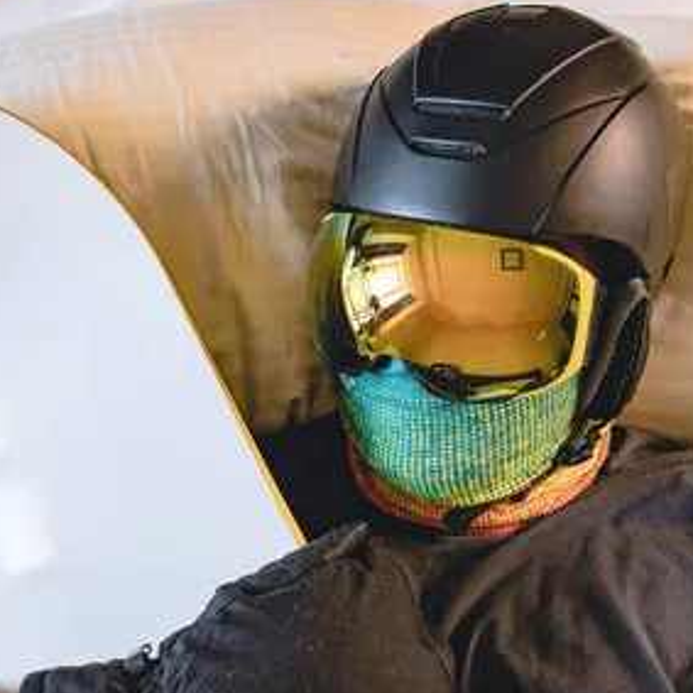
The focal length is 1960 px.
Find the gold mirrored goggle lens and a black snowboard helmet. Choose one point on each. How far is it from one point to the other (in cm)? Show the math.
Gold mirrored goggle lens: pixel (464, 304), depth: about 126.7 cm
Black snowboard helmet: pixel (527, 172), depth: about 122.2 cm
Gap across the image: about 8.7 cm
Depth gap = 126.7 - 122.2 = 4.5 cm
Distance = sqrt(gap across the image^2 + depth gap^2) = sqrt(8.7^2 + 4.5^2) = 9.8 cm
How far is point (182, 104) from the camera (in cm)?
136.3
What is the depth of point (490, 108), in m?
1.230
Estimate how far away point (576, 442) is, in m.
1.313
